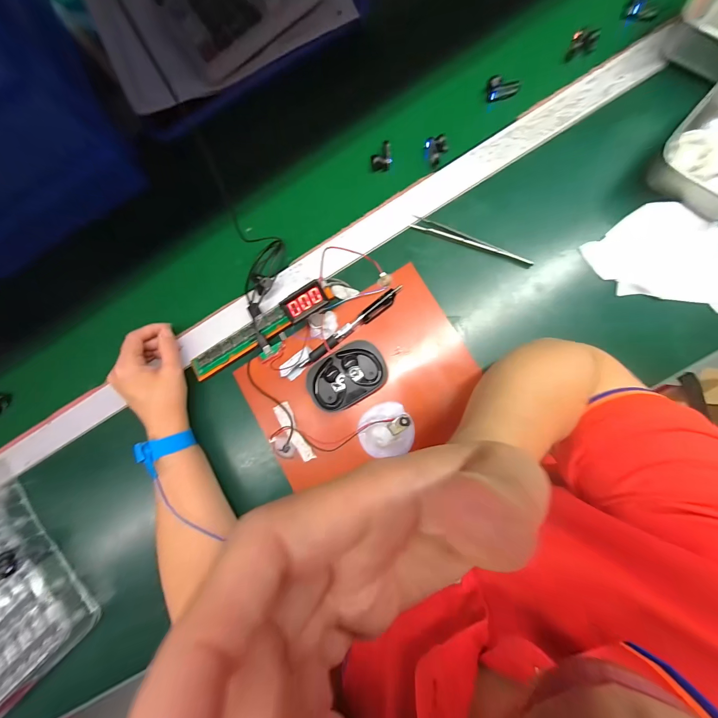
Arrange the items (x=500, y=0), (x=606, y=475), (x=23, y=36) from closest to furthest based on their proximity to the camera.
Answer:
(x=606, y=475) < (x=23, y=36) < (x=500, y=0)

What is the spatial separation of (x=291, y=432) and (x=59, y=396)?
1.629ft

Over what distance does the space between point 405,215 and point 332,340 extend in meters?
0.179

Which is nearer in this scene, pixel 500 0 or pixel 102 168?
pixel 102 168

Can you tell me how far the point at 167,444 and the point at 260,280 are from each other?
0.711 feet

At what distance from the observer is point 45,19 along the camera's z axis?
1.158 feet

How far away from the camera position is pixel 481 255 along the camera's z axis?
1.199 feet

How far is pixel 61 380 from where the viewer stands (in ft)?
1.733

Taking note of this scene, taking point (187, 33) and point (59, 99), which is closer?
point (59, 99)

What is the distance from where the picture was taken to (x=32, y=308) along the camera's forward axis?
522mm

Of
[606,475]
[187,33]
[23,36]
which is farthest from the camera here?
[187,33]

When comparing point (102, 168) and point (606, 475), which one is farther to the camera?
point (102, 168)

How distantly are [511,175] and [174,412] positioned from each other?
0.493 meters

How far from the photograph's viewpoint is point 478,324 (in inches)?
15.22

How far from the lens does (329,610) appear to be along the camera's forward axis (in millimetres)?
97

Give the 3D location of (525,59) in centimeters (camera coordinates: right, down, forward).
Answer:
(20.3, -36.6, 36.9)

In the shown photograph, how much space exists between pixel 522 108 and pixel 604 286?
0.776 feet

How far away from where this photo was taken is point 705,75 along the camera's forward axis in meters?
0.324

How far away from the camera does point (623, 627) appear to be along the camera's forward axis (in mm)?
161

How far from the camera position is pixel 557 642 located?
176 mm

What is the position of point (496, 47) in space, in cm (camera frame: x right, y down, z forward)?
(17.0, -38.5, 37.4)

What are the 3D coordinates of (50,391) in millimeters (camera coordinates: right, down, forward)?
(-535, 57, 525)

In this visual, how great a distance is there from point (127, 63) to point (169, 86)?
64 millimetres
